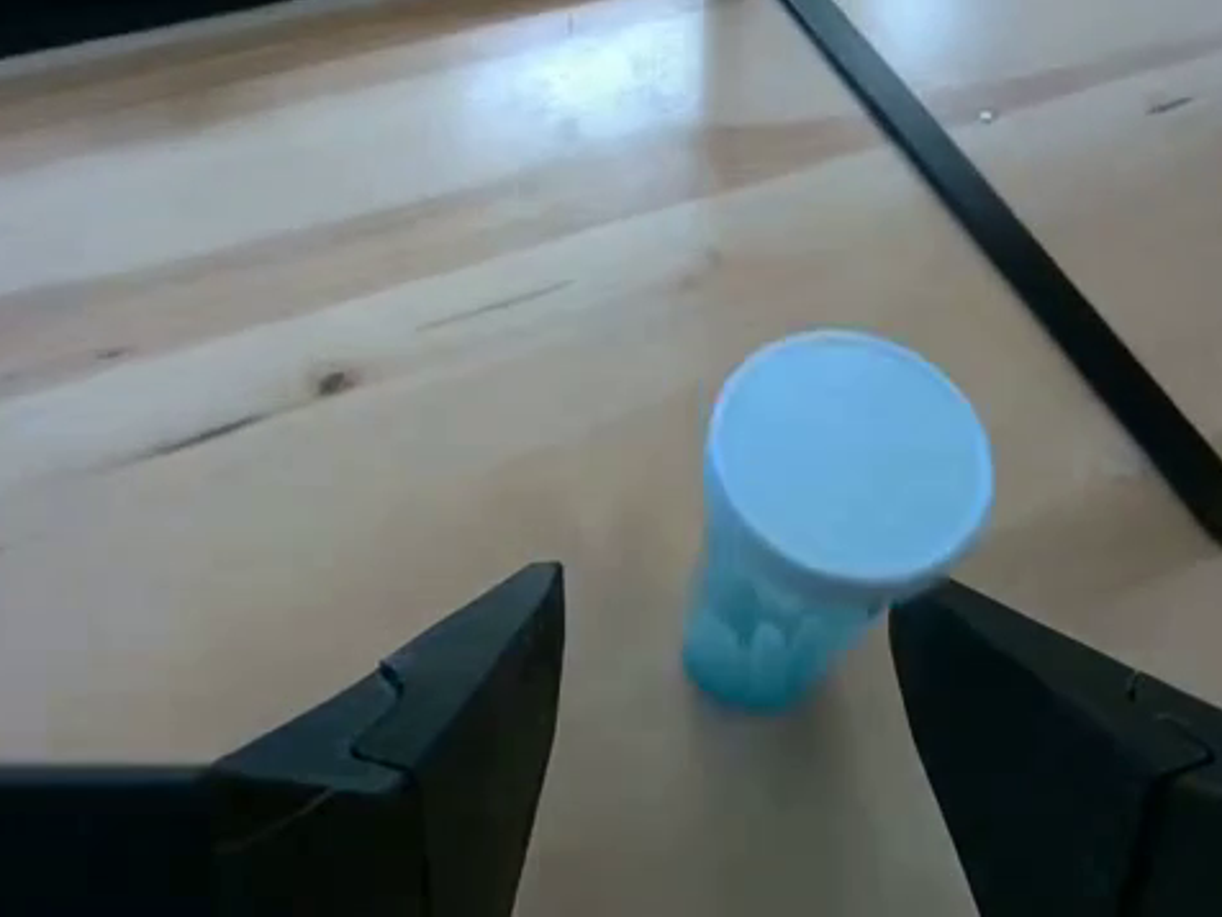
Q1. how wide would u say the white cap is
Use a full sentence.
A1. The white cap has a width of 2.6cm.

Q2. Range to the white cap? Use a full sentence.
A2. The distance from the camera to the white cap is 7.6cm.

